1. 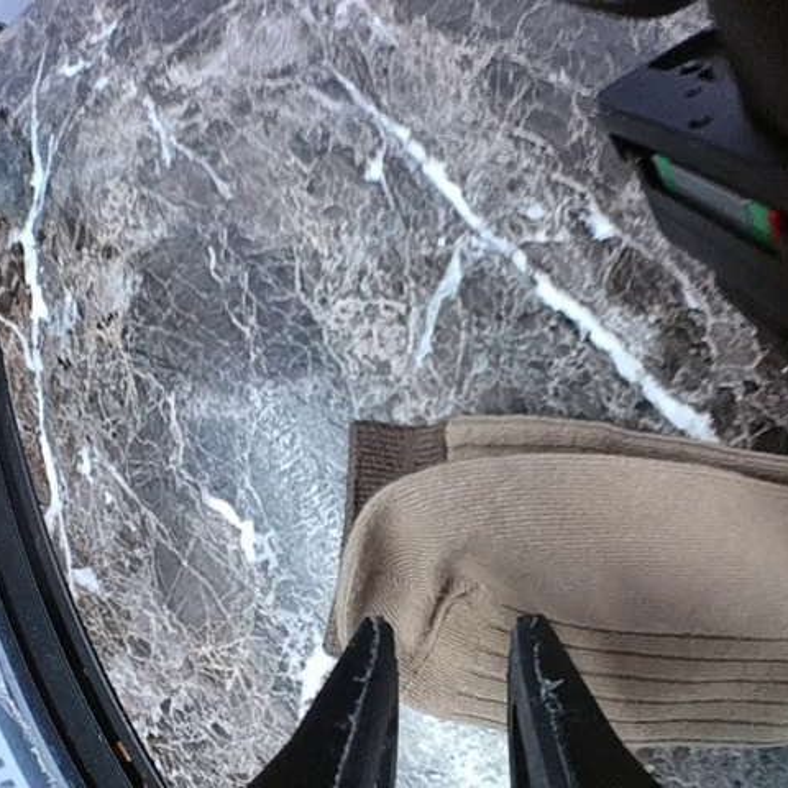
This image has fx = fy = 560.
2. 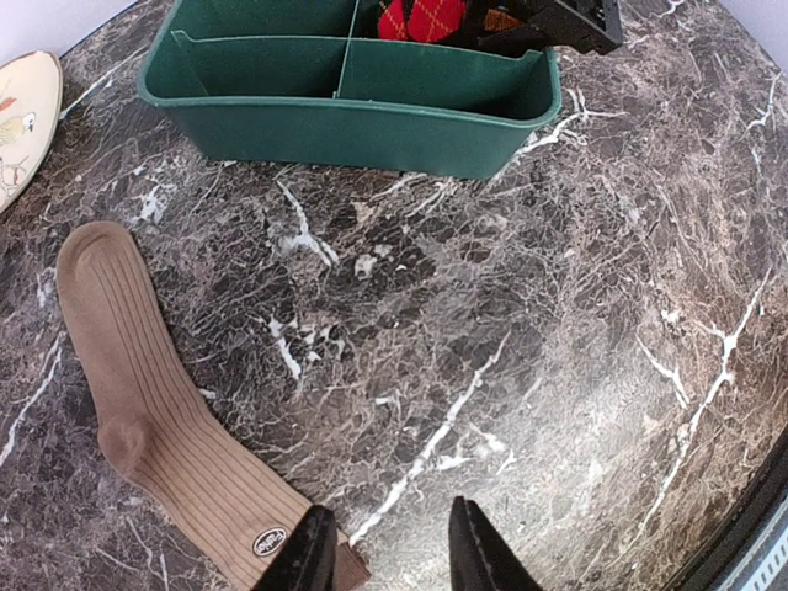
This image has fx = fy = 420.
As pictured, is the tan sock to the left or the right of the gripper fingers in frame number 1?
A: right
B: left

A

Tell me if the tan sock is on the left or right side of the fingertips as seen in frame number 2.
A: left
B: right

A

